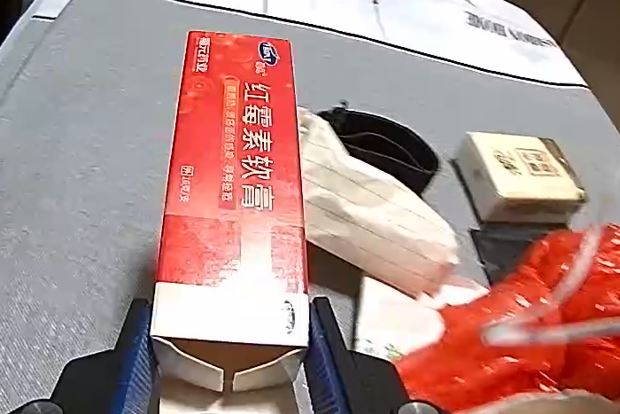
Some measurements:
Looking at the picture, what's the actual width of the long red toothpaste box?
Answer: Around 0.03 m.
